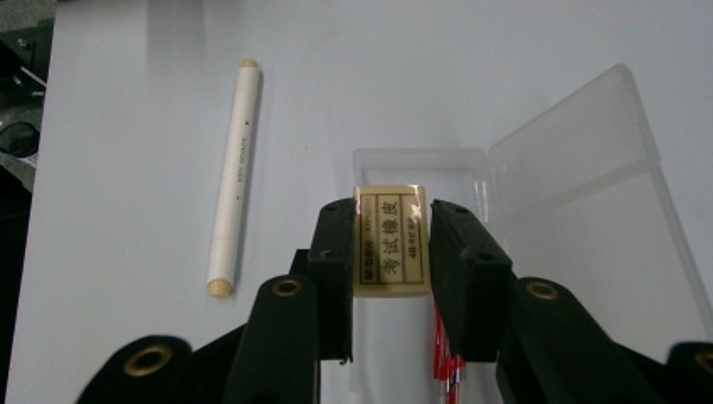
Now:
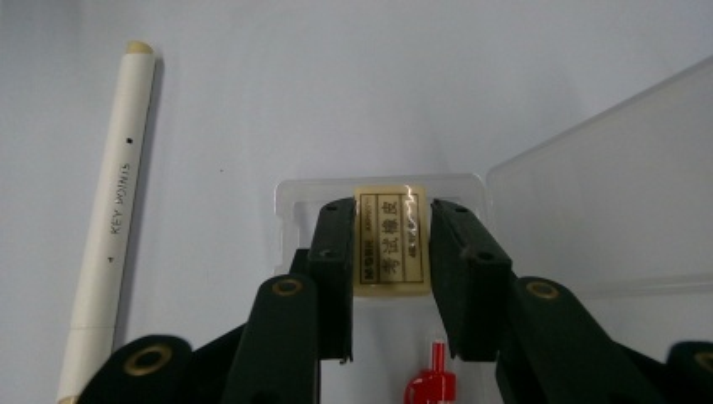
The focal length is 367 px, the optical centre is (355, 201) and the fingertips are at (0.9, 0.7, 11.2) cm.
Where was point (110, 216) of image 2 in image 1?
[236, 170]
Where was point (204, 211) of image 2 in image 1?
[295, 172]
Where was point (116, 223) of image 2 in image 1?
[240, 175]
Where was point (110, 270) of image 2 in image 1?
[237, 205]
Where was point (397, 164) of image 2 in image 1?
[426, 140]
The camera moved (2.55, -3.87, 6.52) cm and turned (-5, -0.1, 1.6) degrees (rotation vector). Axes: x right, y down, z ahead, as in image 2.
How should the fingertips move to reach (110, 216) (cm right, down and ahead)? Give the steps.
Same point in image 1: (236, 170)
Lens distortion: small
Without the rotation = (236, 170) rotated by (5, 0.1, -1.6) degrees = (234, 141)
Parallax in x = 234 − 110 = 124 px
Pixels from centre = 234 − 355 = -121 px
Depth = (focal length × move right − pixels from centre × move ahead) / parallax = (367 × 2.55 − (-121) × 6.52) / 124 = (935.85 − (-788.92)) / 124 = 1724.77 / 124 = 13.9 cm
Right of the camera = (x − centre x) × depth / focal length = (110 − 355) × 13.9 / 367 = -9.3 cm
Down from the camera = (y − centre y) × depth / focal length = (216 − 201) × 13.9 / 367 = 0.6 cm
From the fingertips = (right, down, depth) − fingertips = (-9.3, 0.6, 13.9) − (0.9, 0.7, 11.2) = (-10.2, -0.1, 2.7) cm
Would closing now pinch that exact spot? no
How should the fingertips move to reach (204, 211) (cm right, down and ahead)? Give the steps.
Same point in image 1: (295, 172)
Lens distortion: small
Without the rotation = (295, 172) rotated by (5, 0.1, -1.6) degrees = (294, 141)
Parallax in x = 294 − 204 = 90 px
Pixels from centre = 294 − 355 = -61 px
Depth = (focal length × move right − pixels from centre × move ahead) / parallax = (367 × 2.55 − (-61) × 6.52) / 90 = (935.85 − (-397.72)) / 90 = 1333.57 / 90 = 14.8 cm
Right of the camera = (x − centre x) × depth / focal length = (204 − 355) × 14.8 / 367 = -6.1 cm
Down from the camera = (y − centre y) × depth / focal length = (211 − 201) × 14.8 / 367 = 0.4 cm
From the fingertips = (right, down, depth) − fingertips = (-6.1, 0.4, 14.8) − (0.9, 0.7, 11.2) = (-7.0, -0.3, 3.6) cm
Would closing now pinch that exact spot? no
